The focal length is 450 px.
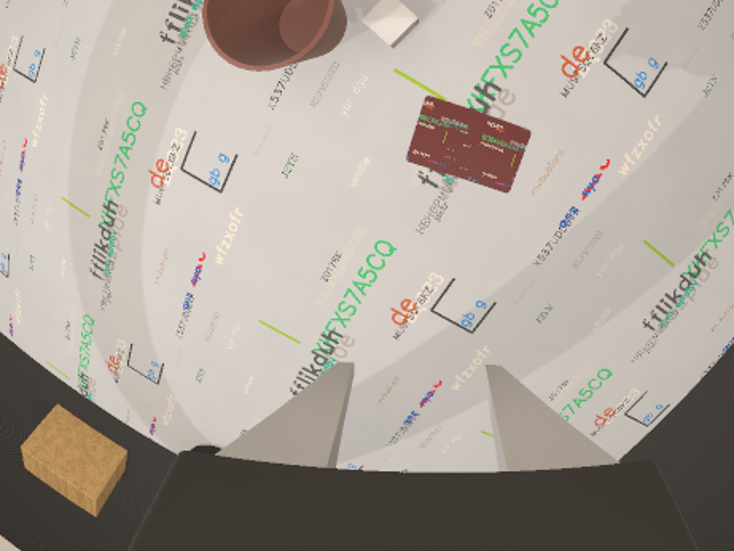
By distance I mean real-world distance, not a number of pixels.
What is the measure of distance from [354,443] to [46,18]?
557 millimetres

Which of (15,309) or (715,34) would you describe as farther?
(15,309)

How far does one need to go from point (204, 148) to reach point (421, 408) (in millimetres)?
320

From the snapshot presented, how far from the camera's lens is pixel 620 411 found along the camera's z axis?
1.352ft

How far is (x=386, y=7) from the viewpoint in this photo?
266 millimetres

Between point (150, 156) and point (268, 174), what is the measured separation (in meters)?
0.117

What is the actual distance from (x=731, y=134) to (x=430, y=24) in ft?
0.902

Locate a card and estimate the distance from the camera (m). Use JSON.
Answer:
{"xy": [467, 144], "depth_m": 0.324}

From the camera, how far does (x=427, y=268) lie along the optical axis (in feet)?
1.221

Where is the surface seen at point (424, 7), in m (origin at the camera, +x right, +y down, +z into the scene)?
(0.037, -0.197, 0.286)

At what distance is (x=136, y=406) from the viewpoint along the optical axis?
0.501m

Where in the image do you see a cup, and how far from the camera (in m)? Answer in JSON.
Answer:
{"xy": [273, 26], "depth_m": 0.292}

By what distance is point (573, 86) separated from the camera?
0.293m

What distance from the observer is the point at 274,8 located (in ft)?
0.929

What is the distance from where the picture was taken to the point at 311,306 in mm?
403

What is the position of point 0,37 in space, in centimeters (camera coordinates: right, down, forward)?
(-41.1, -25.3, 32.5)

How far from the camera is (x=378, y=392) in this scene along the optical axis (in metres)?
0.435

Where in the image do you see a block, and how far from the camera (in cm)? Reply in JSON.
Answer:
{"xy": [390, 19], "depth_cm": 26.9}
